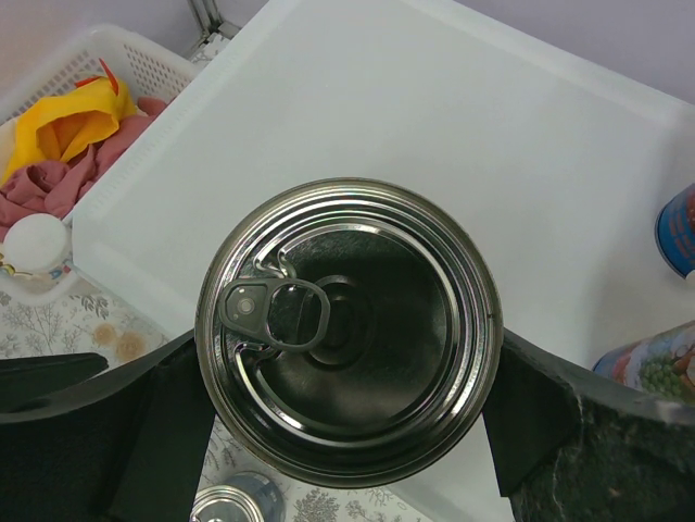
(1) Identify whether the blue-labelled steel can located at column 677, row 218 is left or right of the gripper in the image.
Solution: Easy: right.
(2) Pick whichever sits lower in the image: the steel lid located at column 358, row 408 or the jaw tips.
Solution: In the image, the steel lid located at column 358, row 408 appears lower than the jaw tips.
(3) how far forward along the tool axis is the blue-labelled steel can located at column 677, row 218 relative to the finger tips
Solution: Close to 9.1 centimetres.
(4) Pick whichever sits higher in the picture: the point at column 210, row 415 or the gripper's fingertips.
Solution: The gripper's fingertips are higher in the picture.
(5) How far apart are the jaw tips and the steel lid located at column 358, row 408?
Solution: Something like 3.8 centimetres.
